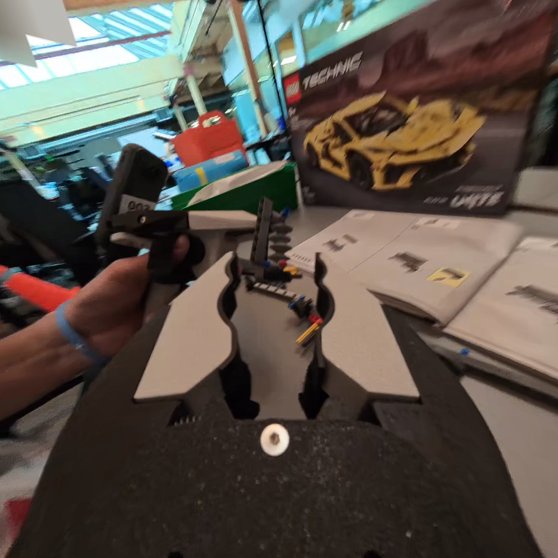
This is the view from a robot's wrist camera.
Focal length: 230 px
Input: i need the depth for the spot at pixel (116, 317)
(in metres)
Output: 0.209 metres
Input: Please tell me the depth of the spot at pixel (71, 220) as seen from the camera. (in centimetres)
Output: 130.3 centimetres
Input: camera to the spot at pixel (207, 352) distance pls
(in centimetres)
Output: 7.3 centimetres
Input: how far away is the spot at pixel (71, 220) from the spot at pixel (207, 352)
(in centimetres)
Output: 170.9 centimetres
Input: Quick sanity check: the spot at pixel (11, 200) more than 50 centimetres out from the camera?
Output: yes
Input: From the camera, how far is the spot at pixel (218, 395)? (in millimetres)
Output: 70 millimetres
